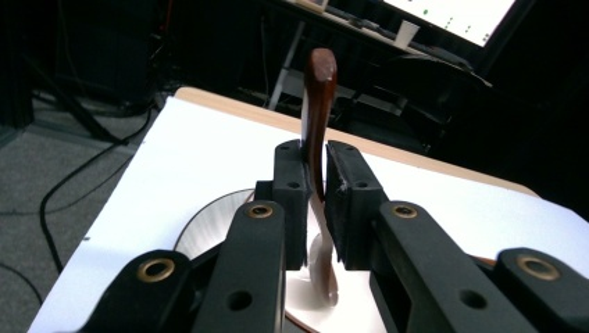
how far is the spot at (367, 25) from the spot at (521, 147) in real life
3 feet.
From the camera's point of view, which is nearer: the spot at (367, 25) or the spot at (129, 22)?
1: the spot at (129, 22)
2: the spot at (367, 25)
1
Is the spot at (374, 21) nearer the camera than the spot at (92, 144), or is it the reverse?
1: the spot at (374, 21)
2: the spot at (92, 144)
2
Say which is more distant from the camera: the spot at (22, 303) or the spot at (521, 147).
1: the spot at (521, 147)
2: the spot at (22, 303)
1
